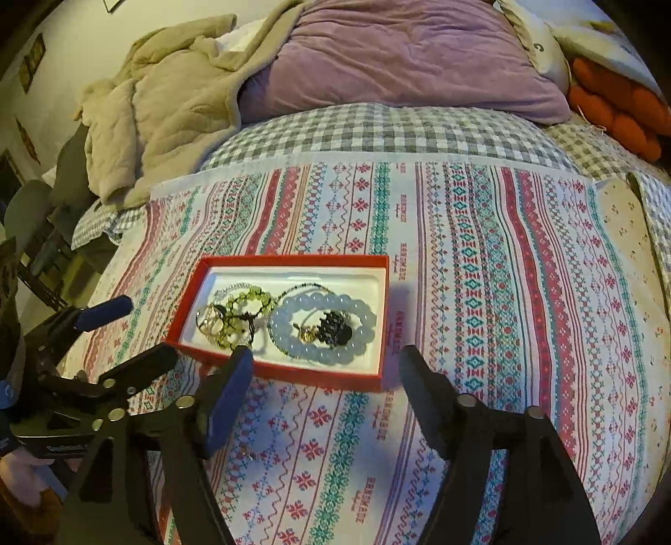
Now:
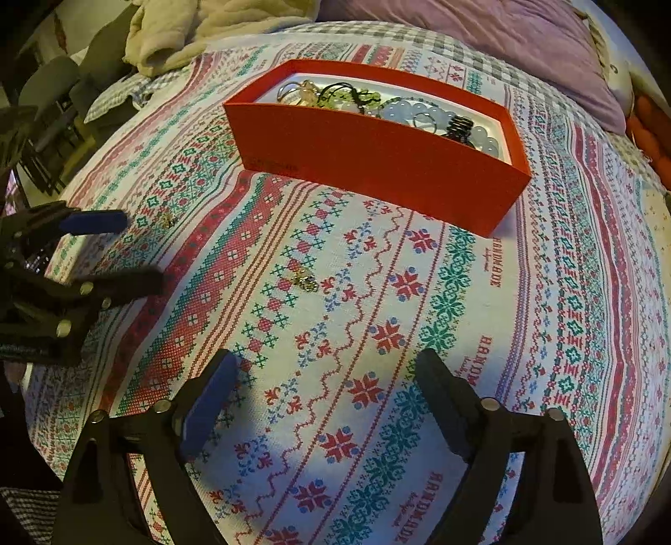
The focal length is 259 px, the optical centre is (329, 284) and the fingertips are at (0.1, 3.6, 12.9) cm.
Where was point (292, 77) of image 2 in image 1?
[210, 276]
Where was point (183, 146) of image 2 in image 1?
[156, 338]
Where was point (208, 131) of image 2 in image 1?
[169, 322]
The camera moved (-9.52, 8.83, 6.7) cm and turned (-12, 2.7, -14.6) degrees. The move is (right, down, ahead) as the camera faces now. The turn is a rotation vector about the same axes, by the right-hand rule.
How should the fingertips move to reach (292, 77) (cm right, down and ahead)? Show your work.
Same point in image 1: (210, 276)
Lens distortion: too large to triangulate
Estimated depth ≈ 17.1 cm
Right of the camera ≈ -3.2 cm
Down from the camera ≈ -18.0 cm
Offset = (right, down, depth) - fingertips = (-3.2, -18.0, 17.1) - (0.1, 3.6, 12.9) = (-3.3, -21.6, 4.2) cm
Would the fingertips close on that exact spot? no
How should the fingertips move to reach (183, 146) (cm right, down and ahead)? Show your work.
Same point in image 1: (156, 338)
Lens distortion: too large to triangulate
Estimated depth ≈ 20.0 cm
Right of the camera ≈ -14.5 cm
Down from the camera ≈ -13.7 cm
Offset = (right, down, depth) - fingertips = (-14.5, -13.7, 20.0) - (0.1, 3.6, 12.9) = (-14.6, -17.3, 7.1) cm
Would the fingertips close on that exact spot? no
